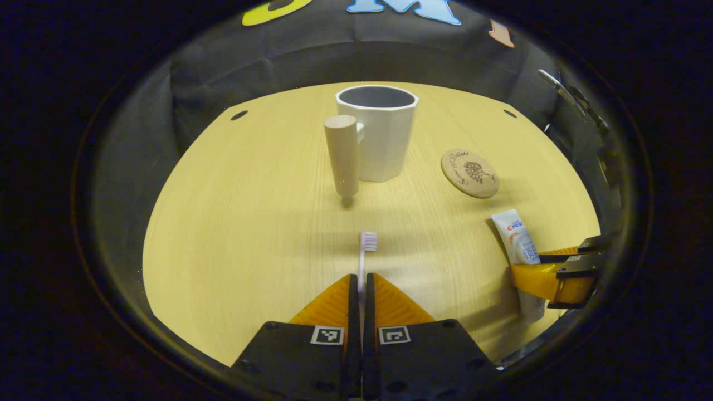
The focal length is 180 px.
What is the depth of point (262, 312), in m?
0.13
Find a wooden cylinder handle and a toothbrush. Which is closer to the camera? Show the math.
Wooden cylinder handle: at (342, 154), depth ≈ 12.2 cm
Toothbrush: at (363, 244), depth ≈ 16.2 cm
Compare the depths: 12.2 < 16.2
Closer to the camera: wooden cylinder handle
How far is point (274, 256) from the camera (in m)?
0.16
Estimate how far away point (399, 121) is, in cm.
13.7
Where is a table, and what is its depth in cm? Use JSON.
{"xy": [234, 256], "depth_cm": 16.1}
